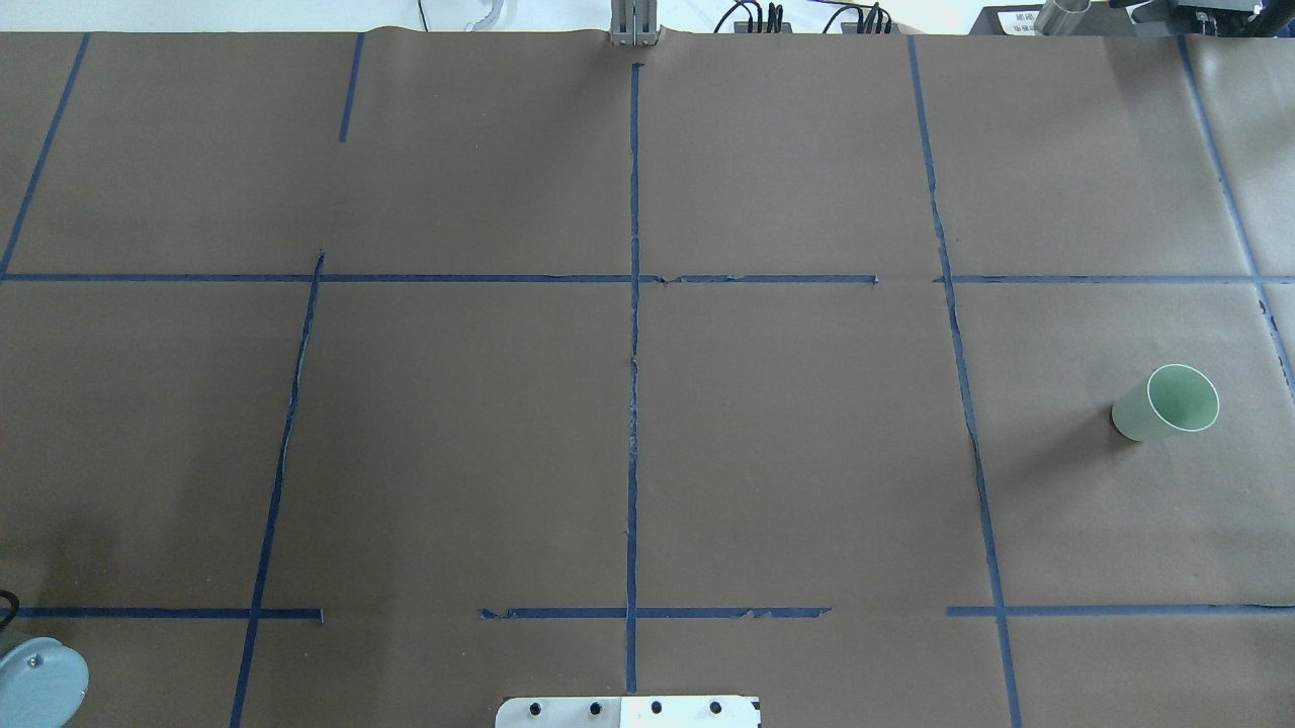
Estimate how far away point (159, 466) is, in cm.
80.5
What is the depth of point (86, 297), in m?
0.885
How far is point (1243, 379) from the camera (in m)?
0.857
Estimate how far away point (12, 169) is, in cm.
94.2
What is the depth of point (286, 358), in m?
0.856
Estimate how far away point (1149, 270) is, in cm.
90.2
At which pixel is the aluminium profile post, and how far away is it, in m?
(632, 23), 0.992 m
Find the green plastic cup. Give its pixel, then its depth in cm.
(1176, 396), 80.3 cm
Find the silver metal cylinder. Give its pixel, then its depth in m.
(1057, 18), 1.076 m
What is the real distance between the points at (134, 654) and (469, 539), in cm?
36.0
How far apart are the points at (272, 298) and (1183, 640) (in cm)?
112.6
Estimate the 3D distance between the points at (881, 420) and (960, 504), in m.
0.126
